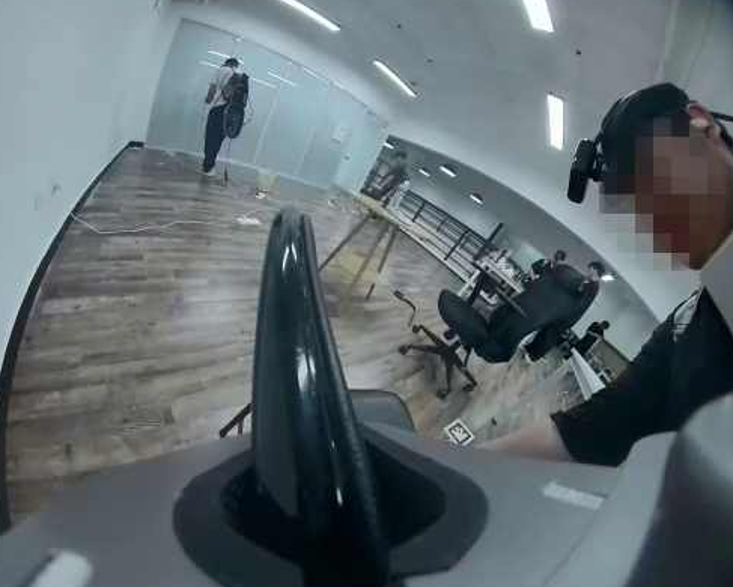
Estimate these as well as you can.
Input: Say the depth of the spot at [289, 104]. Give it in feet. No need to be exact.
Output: Roughly 12 feet.
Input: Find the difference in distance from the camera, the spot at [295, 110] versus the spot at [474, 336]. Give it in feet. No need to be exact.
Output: Roughly 8 feet.
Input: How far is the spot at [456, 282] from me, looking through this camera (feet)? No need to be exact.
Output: Roughly 14 feet.
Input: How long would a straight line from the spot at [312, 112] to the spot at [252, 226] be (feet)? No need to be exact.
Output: Roughly 12 feet.
